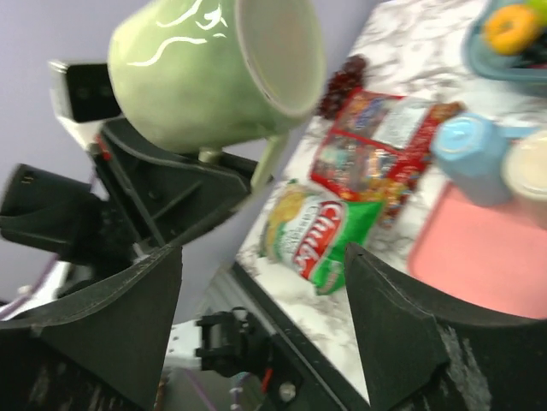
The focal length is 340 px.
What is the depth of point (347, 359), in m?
0.492
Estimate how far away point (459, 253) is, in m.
0.432
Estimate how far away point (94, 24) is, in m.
0.580
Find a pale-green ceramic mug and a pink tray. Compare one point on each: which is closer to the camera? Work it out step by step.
Pale-green ceramic mug: at (211, 74), depth ≈ 15.2 cm
Pink tray: at (483, 256), depth ≈ 40.9 cm
Depths: 15.2 < 40.9
Answer: pale-green ceramic mug
